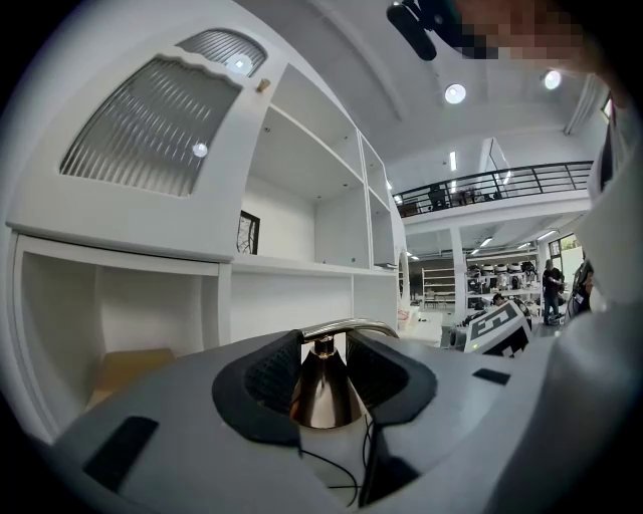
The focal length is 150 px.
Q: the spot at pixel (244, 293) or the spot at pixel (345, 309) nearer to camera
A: The spot at pixel (244, 293) is closer to the camera.
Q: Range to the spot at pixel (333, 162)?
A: 15.6 inches.
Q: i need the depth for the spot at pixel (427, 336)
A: That's 38.3 inches.
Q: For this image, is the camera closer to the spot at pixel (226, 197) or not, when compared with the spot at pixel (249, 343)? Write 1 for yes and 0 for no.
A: 0
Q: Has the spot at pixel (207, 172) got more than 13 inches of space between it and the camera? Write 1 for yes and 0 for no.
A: 0
